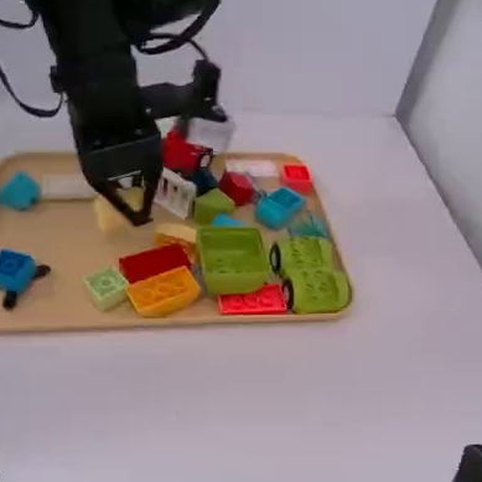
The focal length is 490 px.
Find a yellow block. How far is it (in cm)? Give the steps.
Position in the image: (157, 296)
Endpoints: (133, 305), (196, 282)
Apparent size = √((196 - 133)² + (305 - 282)²) = 67 px
Physical size ≈ 6.3 cm
Depth = focal length × physical size / apparent size = 490 × 6.3 / 67 = 46.1 cm
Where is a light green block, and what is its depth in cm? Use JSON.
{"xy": [105, 285], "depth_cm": 44.8}
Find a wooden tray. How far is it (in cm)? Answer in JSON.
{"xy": [58, 234], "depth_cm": 51.7}
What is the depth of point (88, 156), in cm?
36.4
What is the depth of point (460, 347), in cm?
47.5
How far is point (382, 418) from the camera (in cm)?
41.7
